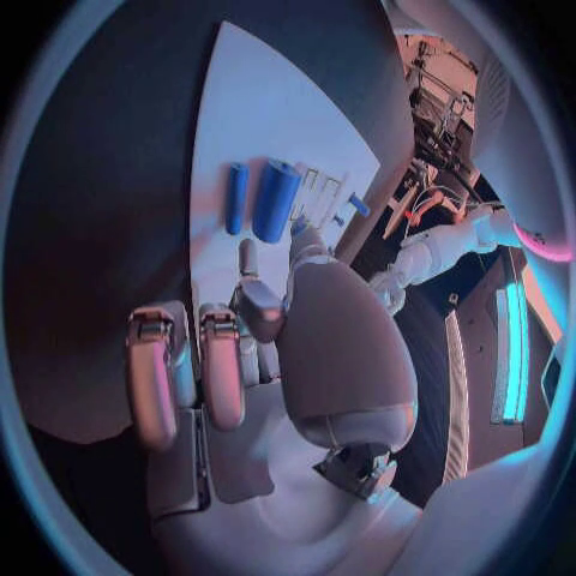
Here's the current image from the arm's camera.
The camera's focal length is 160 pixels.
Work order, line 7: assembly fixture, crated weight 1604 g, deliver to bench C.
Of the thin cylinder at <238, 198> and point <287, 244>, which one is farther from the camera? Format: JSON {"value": "point <287, 244>"}
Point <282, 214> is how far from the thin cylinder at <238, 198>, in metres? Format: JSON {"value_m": 0.040}
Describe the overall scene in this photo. A jointed robot hand reaches toward a pale surface with blue cylinders and a few smaller pieces on it. Another pale robot arm and some cluttered equipment are visible on the right. The round view has dark edges, with pink and cyan light on some surfaces.
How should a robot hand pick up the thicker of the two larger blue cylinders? Close the fingers evenly around its curved sides so that it doesn't slip or roll away.
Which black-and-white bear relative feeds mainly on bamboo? The giant panda
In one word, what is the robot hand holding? Nothing
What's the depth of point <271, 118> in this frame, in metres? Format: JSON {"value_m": 0.101}
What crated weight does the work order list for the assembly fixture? 1604 g
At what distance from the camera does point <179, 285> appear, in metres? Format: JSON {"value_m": 0.146}
